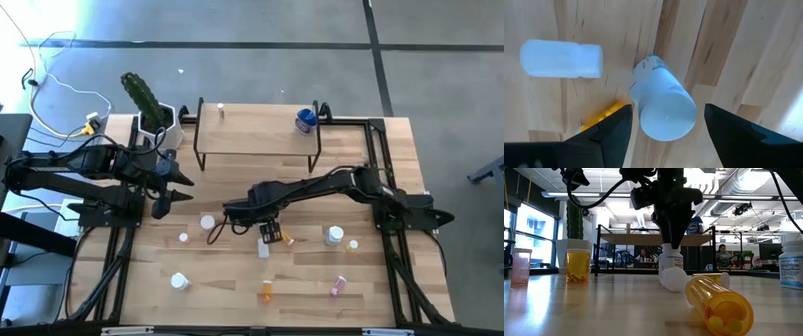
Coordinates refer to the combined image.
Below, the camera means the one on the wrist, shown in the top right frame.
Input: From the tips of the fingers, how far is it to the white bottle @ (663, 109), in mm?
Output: 17mm.
